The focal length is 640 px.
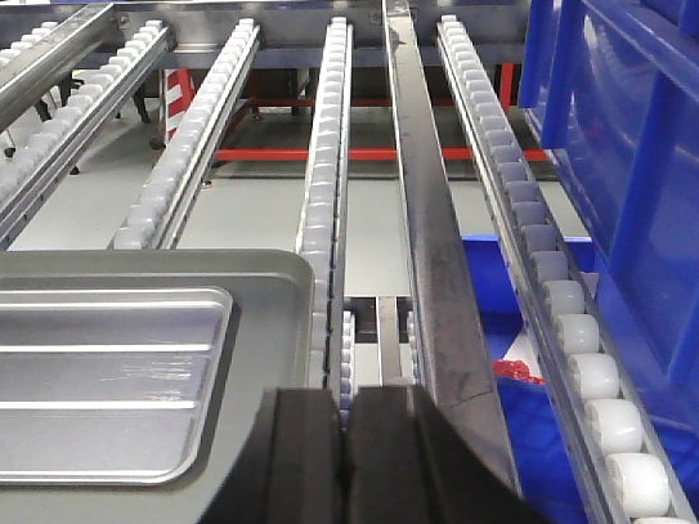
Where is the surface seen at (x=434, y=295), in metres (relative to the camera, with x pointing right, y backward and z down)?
(0.053, -0.398, 0.021)

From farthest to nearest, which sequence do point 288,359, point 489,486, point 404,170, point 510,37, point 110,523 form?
point 510,37 → point 404,170 → point 288,359 → point 110,523 → point 489,486

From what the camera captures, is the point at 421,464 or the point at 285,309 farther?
the point at 285,309

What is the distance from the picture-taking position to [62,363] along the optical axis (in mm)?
371

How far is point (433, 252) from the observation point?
0.436m

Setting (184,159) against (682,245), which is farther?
(184,159)

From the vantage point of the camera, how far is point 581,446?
0.342 m

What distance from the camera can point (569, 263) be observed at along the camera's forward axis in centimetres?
47.1

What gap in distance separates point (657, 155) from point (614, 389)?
5.49 inches

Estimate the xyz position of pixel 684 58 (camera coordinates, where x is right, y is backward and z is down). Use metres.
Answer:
(0.164, -0.317, -0.100)

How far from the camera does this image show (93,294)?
1.382 ft

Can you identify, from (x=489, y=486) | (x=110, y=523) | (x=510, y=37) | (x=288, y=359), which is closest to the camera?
(x=489, y=486)

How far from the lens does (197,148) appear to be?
65.9 centimetres

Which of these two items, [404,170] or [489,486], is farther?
[404,170]

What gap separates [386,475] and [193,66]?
107.6cm

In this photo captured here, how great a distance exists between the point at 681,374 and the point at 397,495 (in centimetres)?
31.8

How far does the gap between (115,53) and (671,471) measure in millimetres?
1006

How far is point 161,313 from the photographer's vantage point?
0.408 meters

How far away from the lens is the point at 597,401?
35.0 centimetres

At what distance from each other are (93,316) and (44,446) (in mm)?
105

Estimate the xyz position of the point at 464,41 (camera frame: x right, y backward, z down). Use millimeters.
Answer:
(161, -901, -310)

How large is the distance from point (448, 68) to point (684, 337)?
1.927 feet

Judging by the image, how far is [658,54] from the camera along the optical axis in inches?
13.42
